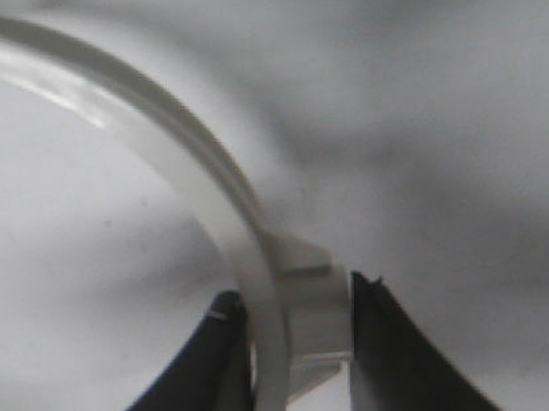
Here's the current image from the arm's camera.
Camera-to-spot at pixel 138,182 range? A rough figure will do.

~158 millimeters

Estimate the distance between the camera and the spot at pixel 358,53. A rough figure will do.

~146 millimeters

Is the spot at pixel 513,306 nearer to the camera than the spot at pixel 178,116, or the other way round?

The spot at pixel 178,116

